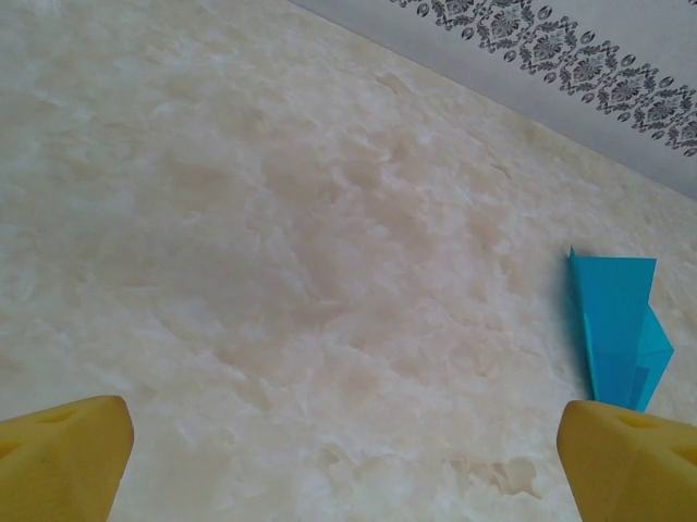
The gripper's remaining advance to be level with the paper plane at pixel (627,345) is 24 cm.
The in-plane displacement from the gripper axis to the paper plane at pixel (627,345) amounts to 25 cm right and 16 cm down.
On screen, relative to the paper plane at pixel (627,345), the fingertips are lower.
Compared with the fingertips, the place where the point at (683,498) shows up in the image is lower.
